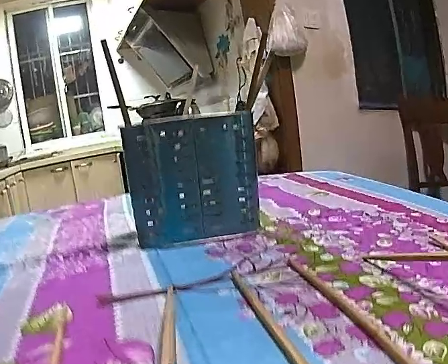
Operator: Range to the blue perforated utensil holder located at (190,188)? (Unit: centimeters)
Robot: Around 45.1 centimeters
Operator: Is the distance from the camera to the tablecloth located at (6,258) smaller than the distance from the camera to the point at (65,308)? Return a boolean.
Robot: False
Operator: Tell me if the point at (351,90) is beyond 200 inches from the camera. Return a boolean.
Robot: False
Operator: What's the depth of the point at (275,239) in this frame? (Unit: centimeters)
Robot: Around 45.1 centimeters
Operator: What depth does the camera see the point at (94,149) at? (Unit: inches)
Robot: Around 123.8 inches
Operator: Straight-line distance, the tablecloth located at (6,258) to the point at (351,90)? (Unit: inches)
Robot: Around 68.5 inches
